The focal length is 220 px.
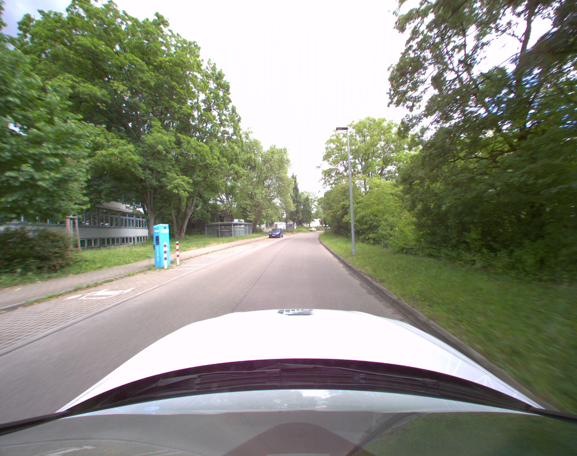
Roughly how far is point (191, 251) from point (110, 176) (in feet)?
30.7

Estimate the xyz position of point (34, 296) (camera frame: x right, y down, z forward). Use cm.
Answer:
(-600, 160, 526)

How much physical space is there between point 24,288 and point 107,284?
1813mm

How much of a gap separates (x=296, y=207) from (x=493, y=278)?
46665mm

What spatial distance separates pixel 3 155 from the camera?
5274mm

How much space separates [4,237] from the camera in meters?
6.92

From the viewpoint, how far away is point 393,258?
26.9 ft

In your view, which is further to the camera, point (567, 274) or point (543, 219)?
point (543, 219)

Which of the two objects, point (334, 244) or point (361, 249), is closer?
point (361, 249)

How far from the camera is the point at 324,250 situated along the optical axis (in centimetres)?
1461

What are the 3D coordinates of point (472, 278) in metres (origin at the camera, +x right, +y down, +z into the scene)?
(4.44, 1.21, 5.15)

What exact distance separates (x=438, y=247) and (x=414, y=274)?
3507 mm

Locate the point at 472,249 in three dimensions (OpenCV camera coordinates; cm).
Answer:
(626, 73, 726)

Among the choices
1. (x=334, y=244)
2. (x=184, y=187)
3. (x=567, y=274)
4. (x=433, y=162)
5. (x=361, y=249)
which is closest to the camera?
(x=567, y=274)

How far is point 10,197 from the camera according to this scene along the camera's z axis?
584cm

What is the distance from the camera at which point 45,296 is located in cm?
525

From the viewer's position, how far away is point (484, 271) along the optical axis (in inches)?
237

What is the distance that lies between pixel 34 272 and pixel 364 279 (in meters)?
10.3

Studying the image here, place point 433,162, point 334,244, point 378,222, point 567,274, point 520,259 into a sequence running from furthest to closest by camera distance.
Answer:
1. point 334,244
2. point 378,222
3. point 433,162
4. point 520,259
5. point 567,274

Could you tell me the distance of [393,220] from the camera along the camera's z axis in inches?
469

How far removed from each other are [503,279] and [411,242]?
6096mm

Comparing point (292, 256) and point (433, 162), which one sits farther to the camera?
point (292, 256)

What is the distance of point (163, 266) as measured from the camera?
886cm
